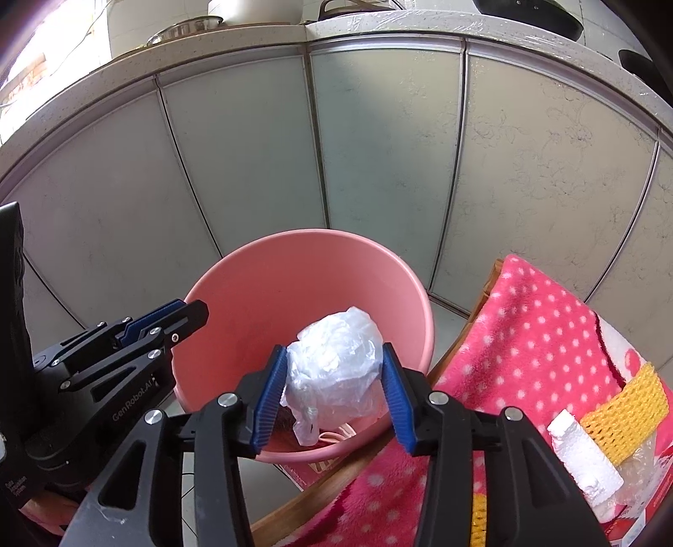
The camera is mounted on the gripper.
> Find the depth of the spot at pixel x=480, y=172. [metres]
0.415
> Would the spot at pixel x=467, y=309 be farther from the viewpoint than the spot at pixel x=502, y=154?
yep
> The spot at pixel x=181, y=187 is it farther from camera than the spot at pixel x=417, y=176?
nope
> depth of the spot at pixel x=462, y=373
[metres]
0.139
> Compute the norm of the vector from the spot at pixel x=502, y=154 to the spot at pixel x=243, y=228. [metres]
0.588
